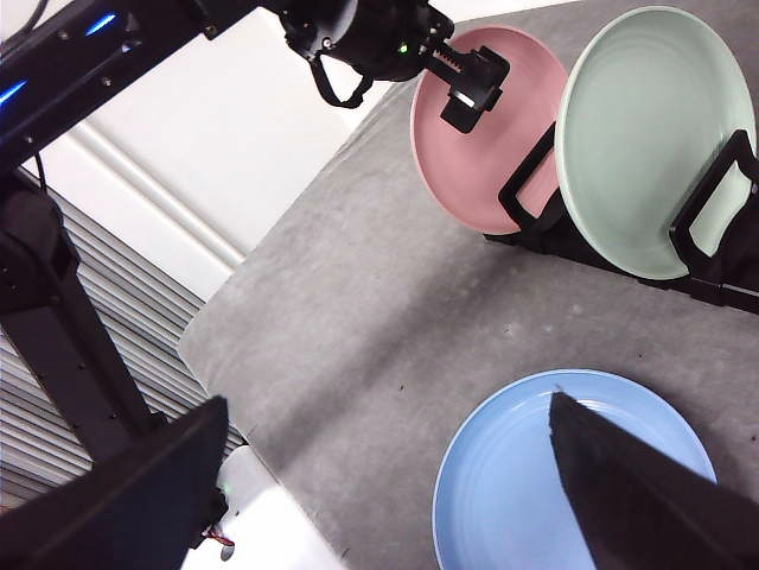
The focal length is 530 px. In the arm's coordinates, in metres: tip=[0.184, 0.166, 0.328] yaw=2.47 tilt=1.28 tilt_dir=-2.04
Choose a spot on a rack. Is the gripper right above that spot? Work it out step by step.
Rack: pixel (703, 267)
Where the gripper would land: below the image
Gap right in the image ~ 0.109 m
Gap up in the image ~ 0.244 m
Image right, in the arm's axes = (cos(yaw), sin(yaw)) = (cos(2.47), sin(2.47)) = (-0.783, 0.622)
Image up, in the arm's axes = (-sin(yaw), cos(yaw)) = (-0.622, -0.783)
Move = gap right * image right + gap up * image up = 0.109 * (-0.783, 0.622) + 0.244 * (-0.622, -0.783) = (-0.237, -0.123) m
Target = tip + move = (0.184, 0.166) + (-0.237, -0.123) = (-0.053, 0.043) m
Distance to move = sqrt((-0.237)**2 + (-0.123)**2) = 0.267 m
Lined up (within 0.02 m)? 0.267 >= 0.02, so no
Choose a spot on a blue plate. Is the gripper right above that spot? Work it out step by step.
Blue plate: pixel (510, 475)
Where the gripper would land: below the image
Gap right in the image ~ -0.085 m
Gap up in the image ~ 0.143 m
Image right, in the arm's axes = (cos(yaw), sin(yaw)) = (cos(2.47), sin(2.47)) = (-0.783, 0.622)
Image up, in the arm's axes = (-sin(yaw), cos(yaw)) = (-0.622, -0.783)
Move = gap right * image right + gap up * image up = -0.085 * (-0.783, 0.622) + 0.143 * (-0.622, -0.783) = (-0.022, -0.165) m
Target = tip + move = (0.184, 0.166) + (-0.022, -0.165) = (0.162, 0.001) m
Distance to move = sqrt((-0.022)**2 + (-0.165)**2) = 0.166 m
Lined up (within 0.02 m)? 0.166 >= 0.02, so no
